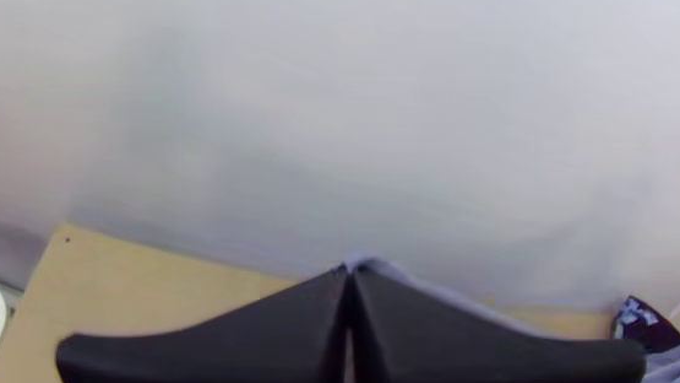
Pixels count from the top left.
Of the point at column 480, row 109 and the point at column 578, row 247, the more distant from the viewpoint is the point at column 578, row 247.
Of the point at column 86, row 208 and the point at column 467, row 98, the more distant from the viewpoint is the point at column 86, row 208.
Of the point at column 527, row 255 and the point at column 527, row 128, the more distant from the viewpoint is the point at column 527, row 255.
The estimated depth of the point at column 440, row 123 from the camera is 51.1 cm.
